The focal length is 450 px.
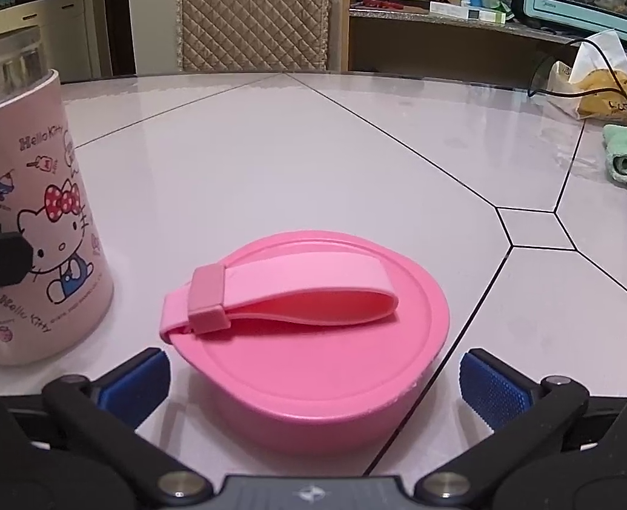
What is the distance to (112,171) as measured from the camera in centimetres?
32.6

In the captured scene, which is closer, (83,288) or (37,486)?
(37,486)

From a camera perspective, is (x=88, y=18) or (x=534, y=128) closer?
(x=534, y=128)

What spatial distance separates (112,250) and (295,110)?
25.9 centimetres

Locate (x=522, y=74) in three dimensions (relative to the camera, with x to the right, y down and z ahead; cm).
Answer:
(60.0, -51.6, 112.4)

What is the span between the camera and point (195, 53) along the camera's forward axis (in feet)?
3.775

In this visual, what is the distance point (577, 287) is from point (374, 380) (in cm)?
15.2

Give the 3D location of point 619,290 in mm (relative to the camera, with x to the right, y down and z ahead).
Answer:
(171, 20, 210)

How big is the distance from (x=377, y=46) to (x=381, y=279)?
118.3 centimetres

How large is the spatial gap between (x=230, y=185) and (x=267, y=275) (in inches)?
6.66

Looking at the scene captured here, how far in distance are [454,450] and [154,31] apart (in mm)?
1511

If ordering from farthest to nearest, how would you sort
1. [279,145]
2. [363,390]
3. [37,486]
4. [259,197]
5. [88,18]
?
[88,18], [279,145], [259,197], [363,390], [37,486]

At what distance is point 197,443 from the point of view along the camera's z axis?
147mm

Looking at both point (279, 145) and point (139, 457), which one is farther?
point (279, 145)

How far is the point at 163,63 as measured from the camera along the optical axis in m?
1.353

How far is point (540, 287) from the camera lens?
21.5 cm

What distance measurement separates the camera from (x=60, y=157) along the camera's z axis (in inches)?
6.12

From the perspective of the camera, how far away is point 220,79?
55.4cm

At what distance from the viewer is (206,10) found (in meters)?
1.089

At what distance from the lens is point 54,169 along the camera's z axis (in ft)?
0.499

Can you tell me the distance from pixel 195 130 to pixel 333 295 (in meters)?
0.303

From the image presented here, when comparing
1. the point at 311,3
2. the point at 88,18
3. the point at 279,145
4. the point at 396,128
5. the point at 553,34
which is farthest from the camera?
the point at 88,18

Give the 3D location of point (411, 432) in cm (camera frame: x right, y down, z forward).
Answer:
(3.5, 6.4, 15.1)
